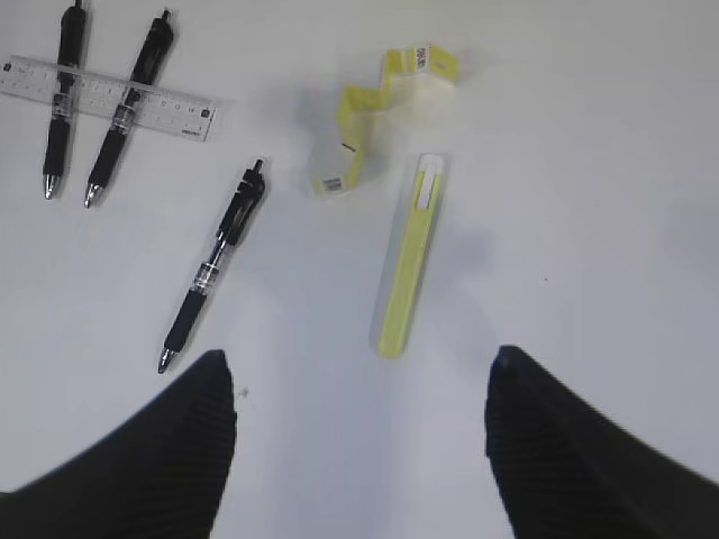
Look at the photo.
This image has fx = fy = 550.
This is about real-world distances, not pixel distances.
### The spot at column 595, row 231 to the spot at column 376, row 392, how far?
0.163 metres.

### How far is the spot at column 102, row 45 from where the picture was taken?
0.392 metres.

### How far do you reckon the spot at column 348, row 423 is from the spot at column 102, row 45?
0.310 metres.

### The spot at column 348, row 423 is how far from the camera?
0.330 metres.

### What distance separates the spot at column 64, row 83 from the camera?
0.382 metres.

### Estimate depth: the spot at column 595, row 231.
0.332 metres.

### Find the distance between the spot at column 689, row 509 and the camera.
0.063 metres.

